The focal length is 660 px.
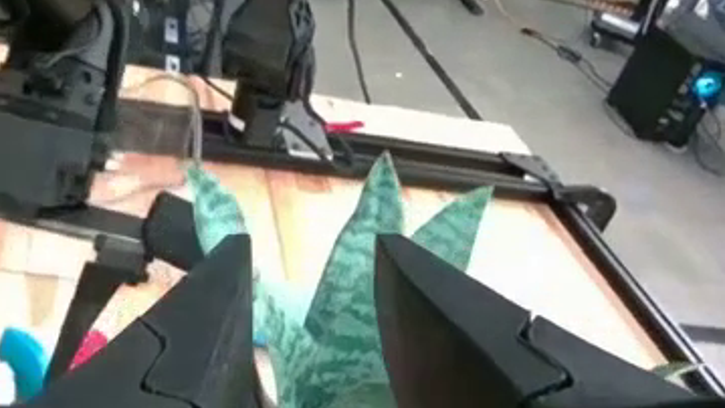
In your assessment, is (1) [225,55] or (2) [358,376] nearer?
(2) [358,376]

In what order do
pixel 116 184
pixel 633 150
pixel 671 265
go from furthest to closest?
1. pixel 633 150
2. pixel 671 265
3. pixel 116 184

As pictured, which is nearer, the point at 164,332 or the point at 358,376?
the point at 164,332

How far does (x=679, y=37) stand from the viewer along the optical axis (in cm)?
350.4

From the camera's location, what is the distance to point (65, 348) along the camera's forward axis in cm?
29.1

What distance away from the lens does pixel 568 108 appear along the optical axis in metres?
3.61

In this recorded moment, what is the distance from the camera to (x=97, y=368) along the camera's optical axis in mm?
62

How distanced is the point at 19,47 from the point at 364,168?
0.48m

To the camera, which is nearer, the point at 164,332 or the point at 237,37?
the point at 164,332

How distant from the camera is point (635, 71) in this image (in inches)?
145.07

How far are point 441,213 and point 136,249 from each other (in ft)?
0.45

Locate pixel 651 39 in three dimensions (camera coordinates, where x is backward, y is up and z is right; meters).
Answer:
(-3.631, 0.870, 1.495)

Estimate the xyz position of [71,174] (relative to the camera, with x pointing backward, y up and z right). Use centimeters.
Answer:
(-23.9, 1.1, -11.2)

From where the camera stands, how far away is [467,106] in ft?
10.47

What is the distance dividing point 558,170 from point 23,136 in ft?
9.55

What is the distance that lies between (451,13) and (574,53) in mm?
828

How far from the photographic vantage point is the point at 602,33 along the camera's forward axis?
4.83 metres

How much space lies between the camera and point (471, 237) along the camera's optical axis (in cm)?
27.7

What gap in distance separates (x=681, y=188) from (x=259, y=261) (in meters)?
3.05

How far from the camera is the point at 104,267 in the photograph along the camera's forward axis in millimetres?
287

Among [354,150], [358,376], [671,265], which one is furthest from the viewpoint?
[671,265]

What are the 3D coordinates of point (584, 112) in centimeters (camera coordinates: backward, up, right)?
(-364.9, 49.3, 115.6)

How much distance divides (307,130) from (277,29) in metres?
0.15
